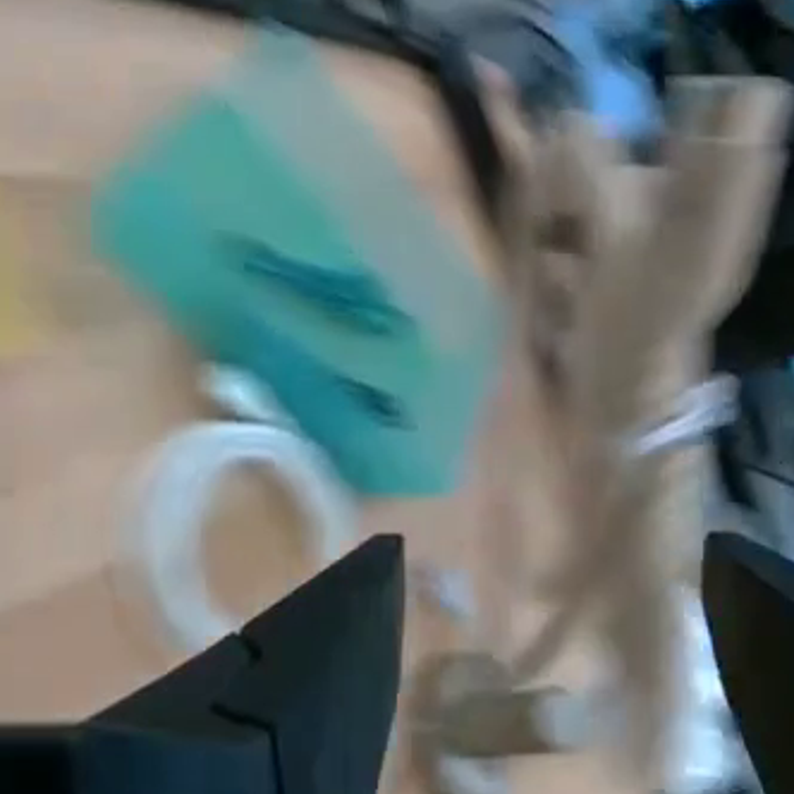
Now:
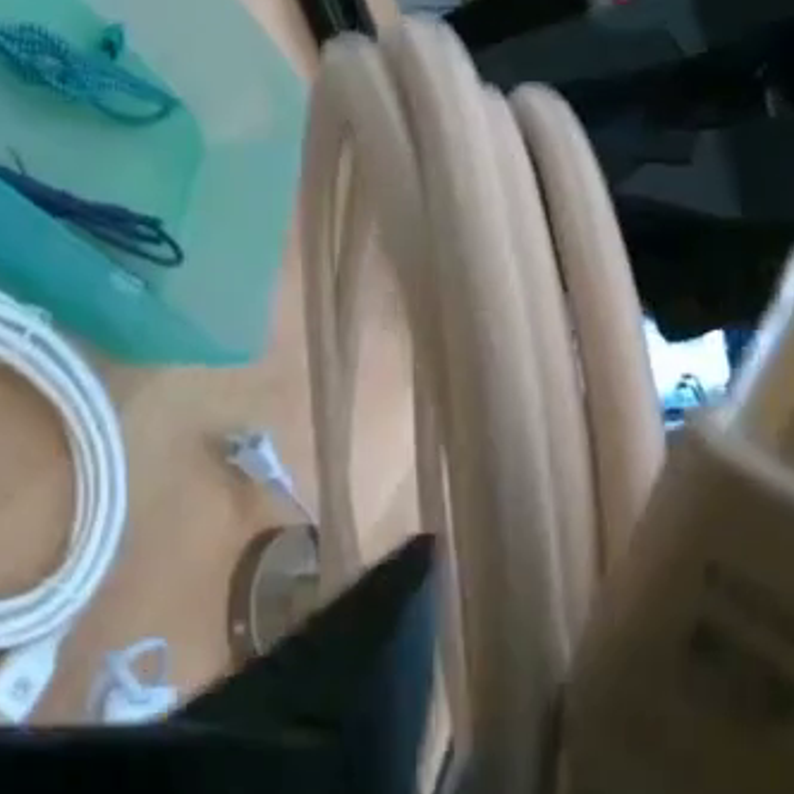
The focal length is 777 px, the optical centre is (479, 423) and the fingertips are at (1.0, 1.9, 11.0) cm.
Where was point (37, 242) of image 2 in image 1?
[319, 401]
